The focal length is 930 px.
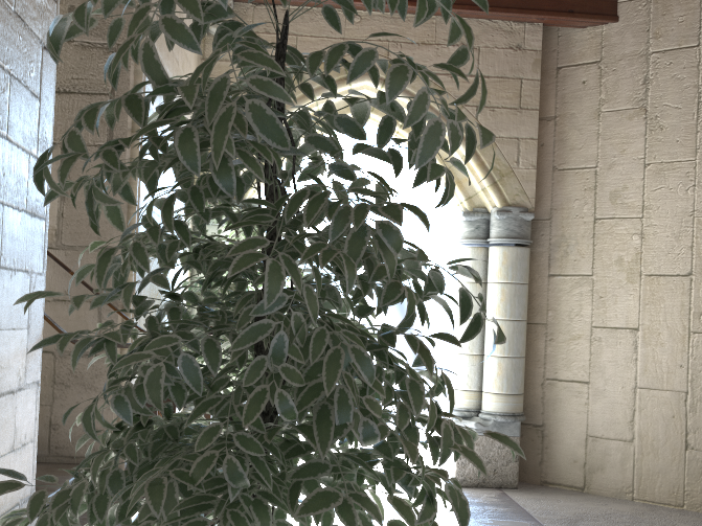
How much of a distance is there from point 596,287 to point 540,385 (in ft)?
2.43

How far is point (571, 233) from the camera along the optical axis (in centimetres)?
591

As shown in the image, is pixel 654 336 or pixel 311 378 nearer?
pixel 311 378

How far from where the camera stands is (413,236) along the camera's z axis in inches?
302

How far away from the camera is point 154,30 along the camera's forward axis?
1.44m

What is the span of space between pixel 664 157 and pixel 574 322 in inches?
45.0

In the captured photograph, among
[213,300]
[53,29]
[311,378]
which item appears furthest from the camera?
[213,300]

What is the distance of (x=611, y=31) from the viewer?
584 cm

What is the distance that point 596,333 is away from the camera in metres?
5.74

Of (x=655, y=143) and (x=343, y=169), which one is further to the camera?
(x=655, y=143)

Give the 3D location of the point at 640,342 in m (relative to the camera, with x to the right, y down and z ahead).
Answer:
(1.74, 0.48, 5.54)

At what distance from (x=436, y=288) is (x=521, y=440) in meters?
4.75

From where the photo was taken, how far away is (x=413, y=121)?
49.1 inches

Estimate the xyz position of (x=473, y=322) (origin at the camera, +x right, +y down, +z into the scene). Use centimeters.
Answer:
(20, 10, 150)

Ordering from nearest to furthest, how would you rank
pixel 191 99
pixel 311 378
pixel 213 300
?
pixel 191 99
pixel 311 378
pixel 213 300

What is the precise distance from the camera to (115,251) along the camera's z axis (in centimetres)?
124

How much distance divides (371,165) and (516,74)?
203 centimetres

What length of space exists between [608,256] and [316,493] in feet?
15.9

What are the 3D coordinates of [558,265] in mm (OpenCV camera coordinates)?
(1332, 15, 5951)

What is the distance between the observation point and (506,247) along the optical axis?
19.0 feet

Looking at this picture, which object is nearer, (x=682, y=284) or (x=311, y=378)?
(x=311, y=378)

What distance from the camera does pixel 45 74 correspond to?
2.27 meters

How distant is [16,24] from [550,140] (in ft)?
14.8
